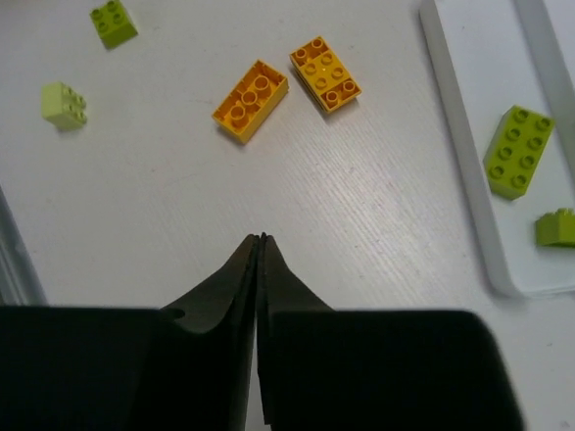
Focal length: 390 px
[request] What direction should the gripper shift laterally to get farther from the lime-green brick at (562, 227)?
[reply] Left.
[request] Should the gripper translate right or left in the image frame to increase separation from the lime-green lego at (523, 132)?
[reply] Left.
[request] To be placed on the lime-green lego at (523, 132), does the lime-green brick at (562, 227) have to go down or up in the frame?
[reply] Up.
